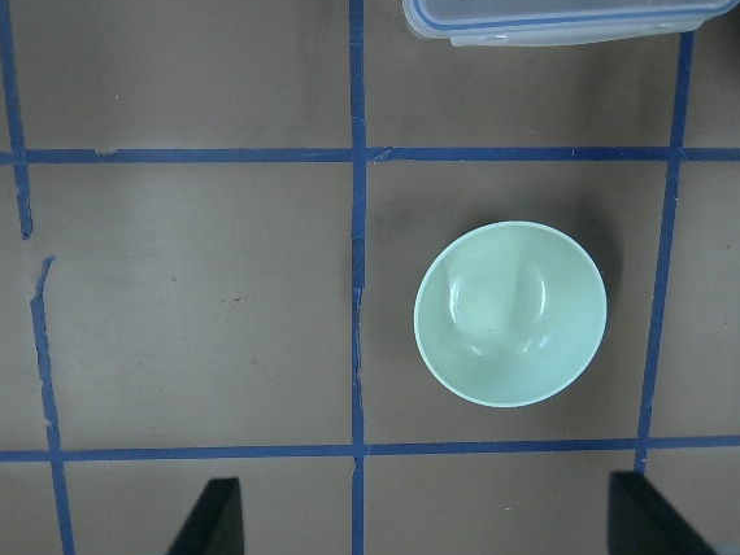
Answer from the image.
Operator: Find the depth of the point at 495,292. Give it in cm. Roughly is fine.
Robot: I'd say 47 cm.
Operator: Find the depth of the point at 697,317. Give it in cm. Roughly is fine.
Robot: I'd say 48 cm.
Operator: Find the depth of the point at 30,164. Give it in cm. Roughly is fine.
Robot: I'd say 44 cm.
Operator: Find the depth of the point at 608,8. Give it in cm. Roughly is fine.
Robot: I'd say 35 cm.
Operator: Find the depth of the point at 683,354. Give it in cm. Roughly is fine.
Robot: I'd say 49 cm.
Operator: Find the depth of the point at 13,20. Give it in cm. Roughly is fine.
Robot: I'd say 42 cm.
